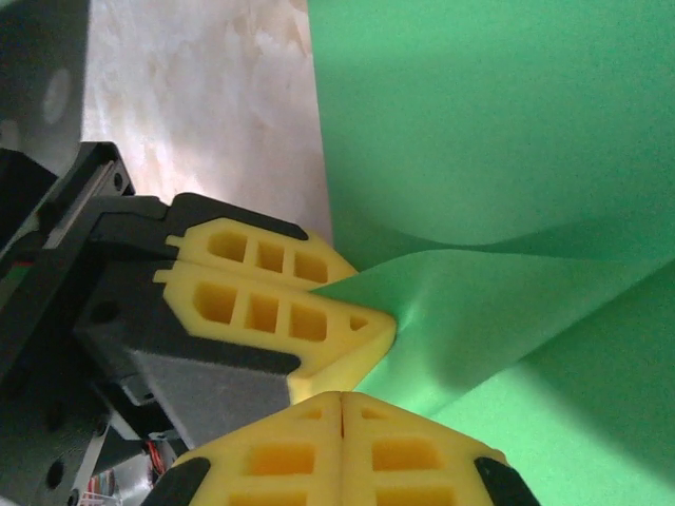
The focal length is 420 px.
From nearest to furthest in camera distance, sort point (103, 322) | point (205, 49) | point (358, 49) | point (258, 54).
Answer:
point (103, 322), point (358, 49), point (258, 54), point (205, 49)

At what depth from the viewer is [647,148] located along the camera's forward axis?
0.231 feet

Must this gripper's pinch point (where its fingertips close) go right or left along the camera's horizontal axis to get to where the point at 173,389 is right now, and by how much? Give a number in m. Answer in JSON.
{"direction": "left", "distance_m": 0.039}

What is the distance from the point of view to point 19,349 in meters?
0.079

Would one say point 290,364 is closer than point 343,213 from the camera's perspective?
Yes

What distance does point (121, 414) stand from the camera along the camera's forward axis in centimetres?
11.4

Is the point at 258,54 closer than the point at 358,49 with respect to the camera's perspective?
No

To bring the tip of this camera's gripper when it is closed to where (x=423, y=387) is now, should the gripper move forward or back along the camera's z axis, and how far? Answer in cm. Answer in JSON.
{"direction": "forward", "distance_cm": 1.8}

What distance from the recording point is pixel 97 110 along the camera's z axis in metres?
0.323

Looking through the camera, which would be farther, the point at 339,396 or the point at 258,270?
the point at 258,270

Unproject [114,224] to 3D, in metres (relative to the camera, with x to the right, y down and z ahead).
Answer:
(-0.057, -0.009, 0.105)

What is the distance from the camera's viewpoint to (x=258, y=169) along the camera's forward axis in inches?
6.47

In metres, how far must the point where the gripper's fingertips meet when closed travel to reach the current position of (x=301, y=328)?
0.027

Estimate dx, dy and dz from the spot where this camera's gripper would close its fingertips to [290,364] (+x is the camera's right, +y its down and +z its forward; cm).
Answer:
(-1.1, -1.1, 0.2)

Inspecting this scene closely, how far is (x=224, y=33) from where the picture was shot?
0.162 meters

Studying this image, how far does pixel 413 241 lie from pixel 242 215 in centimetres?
5.0

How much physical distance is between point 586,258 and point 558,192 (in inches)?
0.56

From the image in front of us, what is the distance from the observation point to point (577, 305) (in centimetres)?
8.1

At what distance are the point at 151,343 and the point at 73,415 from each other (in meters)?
0.031

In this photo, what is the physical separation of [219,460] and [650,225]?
83 mm

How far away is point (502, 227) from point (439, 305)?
0.026 m

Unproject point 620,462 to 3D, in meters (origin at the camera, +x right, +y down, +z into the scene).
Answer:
(0.059, 0.043, 0.085)

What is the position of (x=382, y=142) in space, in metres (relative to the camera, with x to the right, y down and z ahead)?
(0.012, -0.032, 0.114)

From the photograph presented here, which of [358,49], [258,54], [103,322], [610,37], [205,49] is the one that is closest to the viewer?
[610,37]

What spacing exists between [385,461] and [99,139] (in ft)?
1.180

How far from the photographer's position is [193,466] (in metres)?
0.061

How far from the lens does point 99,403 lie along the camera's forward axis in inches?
4.26
